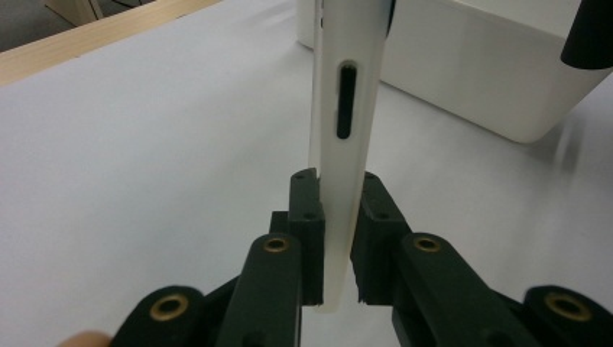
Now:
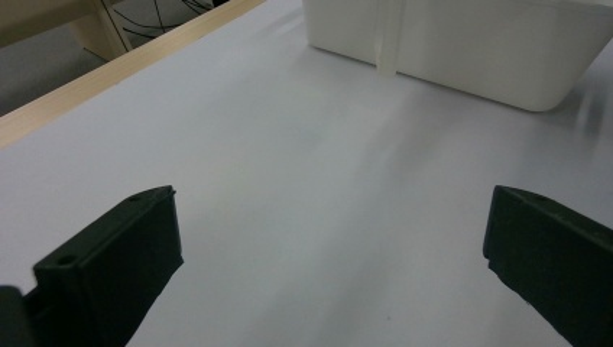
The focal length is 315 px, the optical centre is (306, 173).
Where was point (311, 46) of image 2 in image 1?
[299, 44]
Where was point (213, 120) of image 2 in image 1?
[187, 112]
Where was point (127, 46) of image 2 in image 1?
[97, 12]
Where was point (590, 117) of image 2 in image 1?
[567, 153]
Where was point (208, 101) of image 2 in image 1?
[184, 90]
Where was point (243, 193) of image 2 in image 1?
[215, 198]
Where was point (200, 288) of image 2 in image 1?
hidden
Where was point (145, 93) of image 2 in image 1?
[112, 71]
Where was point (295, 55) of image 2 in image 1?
[283, 51]
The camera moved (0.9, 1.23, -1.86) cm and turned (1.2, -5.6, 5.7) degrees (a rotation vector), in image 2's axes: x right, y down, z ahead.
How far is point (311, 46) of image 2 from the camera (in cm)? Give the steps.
Same point in image 1: (299, 44)
Lens distortion: small
Corrected for the turn = (299, 44) rotated by (-1.2, 5.6, -5.7) degrees = (317, 51)
Parallax in x = 317 - 311 = 6 px, too small to triangulate
Estimated depth: about 38.9 cm
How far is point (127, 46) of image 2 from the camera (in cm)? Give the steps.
Same point in image 1: (97, 12)
Lens distortion: small
Corrected for the turn = (97, 12) rotated by (-1.2, 5.6, -5.7) degrees = (127, 48)
Parallax in y = 48 - 46 = 2 px, too small to triangulate
Estimated depth: about 155.9 cm
